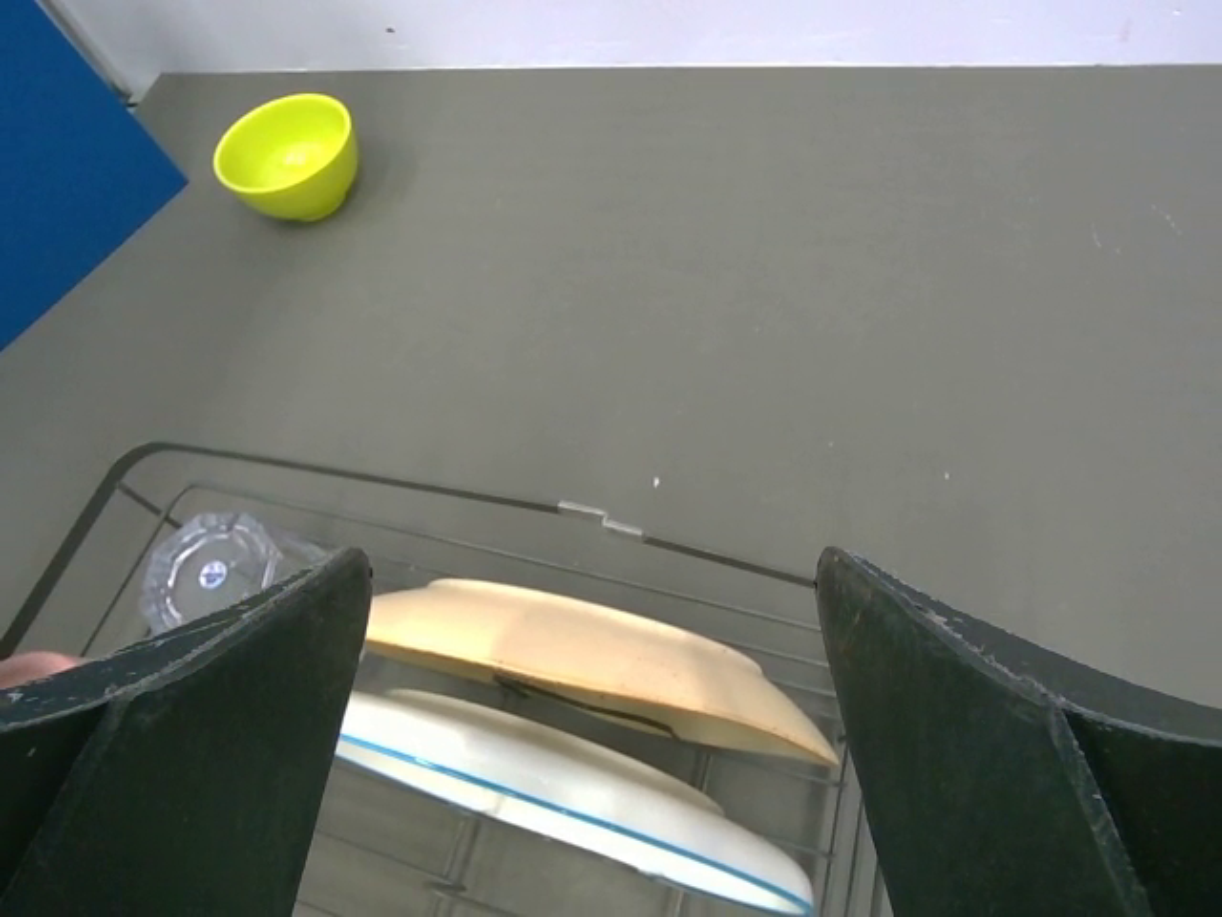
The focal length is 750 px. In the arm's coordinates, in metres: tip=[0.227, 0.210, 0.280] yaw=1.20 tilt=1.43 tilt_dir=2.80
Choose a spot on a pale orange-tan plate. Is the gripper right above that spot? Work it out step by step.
Pale orange-tan plate: pixel (655, 677)
Where the gripper would land: (636, 669)
Offset right in the image ≈ 0.005 m
Offset up in the image ≈ -0.002 m
Image right, in the arm's axes = (cos(yaw), sin(yaw)) = (cos(1.20), sin(1.20)) = (0.362, 0.932)
Image up, in the arm's axes = (-sin(yaw), cos(yaw)) = (-0.932, 0.362)
Move = offset right × image right + offset up × image up = 0.005 × (0.362, 0.932) + (-0.002) × (-0.932, 0.362) = (0.004, 0.004) m
New position = tip + move = (0.227, 0.210) + (0.004, 0.004) = (0.231, 0.214) m
Distance to move = √(0.004² + 0.004²) = 0.006 m
Lined up (within 0.02 m)? 0.006 < 0.02, so yes
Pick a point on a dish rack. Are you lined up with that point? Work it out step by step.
Dish rack: pixel (392, 851)
Where the gripper would land: (636, 669)
Offset right in the image ≈ -0.149 m
Offset up in the image ≈ -0.031 m
Image right, in the arm's axes = (cos(yaw), sin(yaw)) = (cos(1.20), sin(1.20)) = (0.362, 0.932)
Image up, in the arm's axes = (-sin(yaw), cos(yaw)) = (-0.932, 0.362)
Move = offset right × image right + offset up × image up = -0.149 × (0.362, 0.932) + (-0.031) × (-0.932, 0.362) = (-0.025, -0.150) m
New position = tip + move = (0.227, 0.210) + (-0.025, -0.150) = (0.202, 0.060) m
Distance to move = √((-0.025)² + (-0.150)²) = 0.152 m
Lined up (within 0.02 m)? 0.152 ≥ 0.02, so no
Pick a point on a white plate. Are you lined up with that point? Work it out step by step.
White plate: pixel (537, 778)
Where the gripper would land: (636, 669)
Offset right in the image ≈ -0.025 m
Offset up in the image ≈ -0.030 m
Image right, in the arm's axes = (cos(yaw), sin(yaw)) = (cos(1.20), sin(1.20)) = (0.362, 0.932)
Image up, in the arm's axes = (-sin(yaw), cos(yaw)) = (-0.932, 0.362)
Move = offset right × image right + offset up × image up = -0.025 × (0.362, 0.932) + (-0.030) × (-0.932, 0.362) = (0.019, -0.034) m
New position = tip + move = (0.227, 0.210) + (0.019, -0.034) = (0.246, 0.176) m
Distance to move = √(0.019² + (-0.034)²) = 0.039 m
Lined up (within 0.02 m)? 0.039 ≥ 0.02, so no
